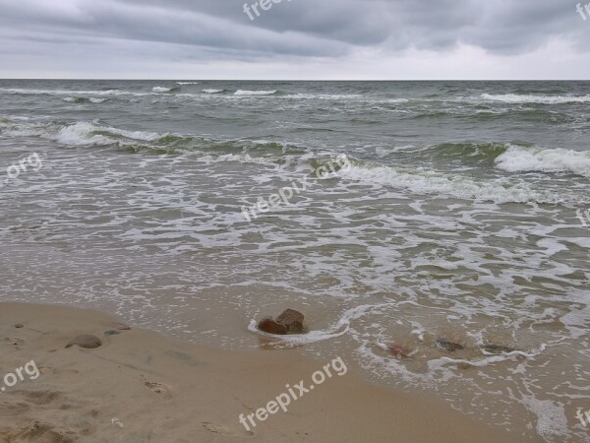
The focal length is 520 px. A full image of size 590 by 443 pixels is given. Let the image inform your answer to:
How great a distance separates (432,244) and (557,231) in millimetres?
2023

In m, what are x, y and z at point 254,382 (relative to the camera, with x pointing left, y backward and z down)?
(0.28, -3.57, 1.10)

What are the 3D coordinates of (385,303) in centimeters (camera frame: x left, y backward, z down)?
(-85, -482, 77)

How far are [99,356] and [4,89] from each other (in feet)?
233

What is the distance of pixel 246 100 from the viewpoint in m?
39.1

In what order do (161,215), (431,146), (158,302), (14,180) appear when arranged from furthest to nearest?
(431,146) → (14,180) → (161,215) → (158,302)

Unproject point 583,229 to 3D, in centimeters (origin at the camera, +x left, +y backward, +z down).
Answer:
(-414, -724, 12)

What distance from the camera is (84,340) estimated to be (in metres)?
4.05

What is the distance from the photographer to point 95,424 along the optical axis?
117 inches

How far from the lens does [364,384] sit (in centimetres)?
355

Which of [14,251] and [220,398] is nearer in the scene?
[220,398]

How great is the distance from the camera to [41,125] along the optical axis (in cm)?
2064

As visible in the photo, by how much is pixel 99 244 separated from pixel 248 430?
4.32m

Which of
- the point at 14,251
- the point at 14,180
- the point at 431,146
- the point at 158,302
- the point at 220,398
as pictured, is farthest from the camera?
the point at 431,146

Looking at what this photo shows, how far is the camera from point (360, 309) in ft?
15.4

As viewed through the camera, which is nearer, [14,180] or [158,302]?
[158,302]

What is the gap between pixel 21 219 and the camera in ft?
25.6

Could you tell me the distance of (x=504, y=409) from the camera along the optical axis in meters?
3.25

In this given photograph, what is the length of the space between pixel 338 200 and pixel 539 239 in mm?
3550

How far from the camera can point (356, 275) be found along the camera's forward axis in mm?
5547

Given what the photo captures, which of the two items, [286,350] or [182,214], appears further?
[182,214]

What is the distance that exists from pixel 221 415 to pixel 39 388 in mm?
1194

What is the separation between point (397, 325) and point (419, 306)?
0.47 m
